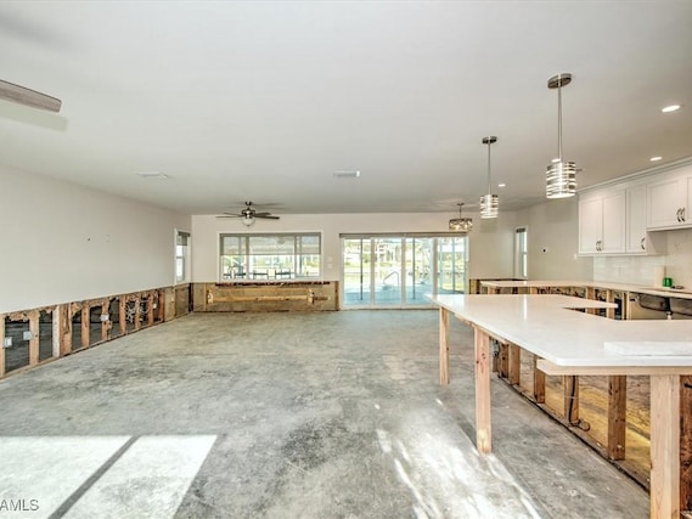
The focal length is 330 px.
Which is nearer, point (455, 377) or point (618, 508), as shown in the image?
point (618, 508)

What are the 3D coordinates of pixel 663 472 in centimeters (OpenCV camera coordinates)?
(141, 94, 148)

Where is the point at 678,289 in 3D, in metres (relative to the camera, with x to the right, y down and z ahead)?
(4.42, 0.40, 4.44)

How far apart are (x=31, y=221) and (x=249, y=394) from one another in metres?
3.93

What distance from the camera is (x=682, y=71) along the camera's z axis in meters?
2.15

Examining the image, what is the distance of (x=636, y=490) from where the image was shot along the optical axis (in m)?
2.04

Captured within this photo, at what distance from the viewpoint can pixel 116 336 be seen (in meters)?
6.04

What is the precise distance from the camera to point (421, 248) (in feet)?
29.8

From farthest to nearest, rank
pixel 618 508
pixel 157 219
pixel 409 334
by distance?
pixel 157 219, pixel 409 334, pixel 618 508

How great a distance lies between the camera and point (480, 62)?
2.03 metres

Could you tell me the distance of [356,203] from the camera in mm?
7323

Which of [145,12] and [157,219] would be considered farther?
[157,219]

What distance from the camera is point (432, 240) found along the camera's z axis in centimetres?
905

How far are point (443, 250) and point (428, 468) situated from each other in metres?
7.33

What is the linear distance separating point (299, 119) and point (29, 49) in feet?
5.62

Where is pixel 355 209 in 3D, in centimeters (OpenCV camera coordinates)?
(24, -125, 827)

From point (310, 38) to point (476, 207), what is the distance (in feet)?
23.4

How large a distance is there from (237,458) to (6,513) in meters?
1.27

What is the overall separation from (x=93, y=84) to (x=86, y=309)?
14.7 ft

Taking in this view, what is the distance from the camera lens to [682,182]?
4.22m

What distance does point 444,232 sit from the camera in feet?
29.4

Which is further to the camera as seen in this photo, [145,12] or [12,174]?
[12,174]

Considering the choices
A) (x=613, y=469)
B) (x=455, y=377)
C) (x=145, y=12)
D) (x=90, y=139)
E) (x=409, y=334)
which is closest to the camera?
(x=145, y=12)
